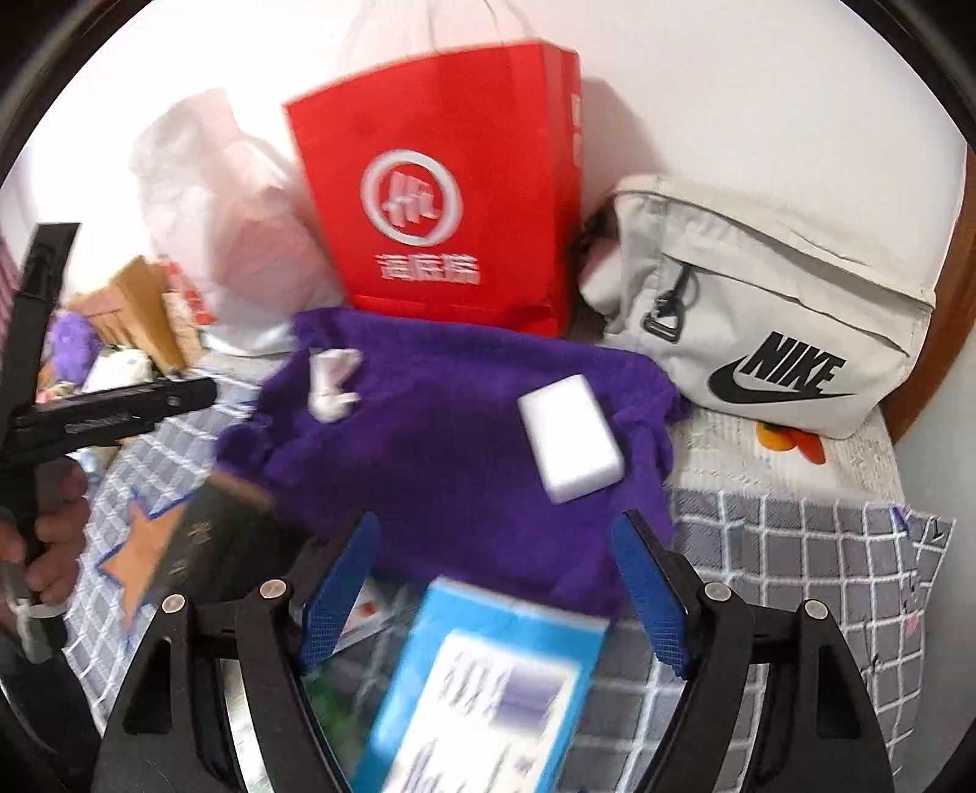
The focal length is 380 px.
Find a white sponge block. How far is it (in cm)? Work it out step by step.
Location: (574, 447)
Edge pixels: (534, 453), (607, 424)
Apparent size = sqrt((607 - 534)**2 + (453 - 424)**2) = 79 px
Physical size ~ 5.3 cm
Depth = focal length * physical size / apparent size = 380 * 5.3 / 79 = 25.5 cm
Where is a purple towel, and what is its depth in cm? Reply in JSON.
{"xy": [435, 452], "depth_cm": 29.0}
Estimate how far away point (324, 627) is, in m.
0.068
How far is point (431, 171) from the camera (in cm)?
23.2
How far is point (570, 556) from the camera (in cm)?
22.8
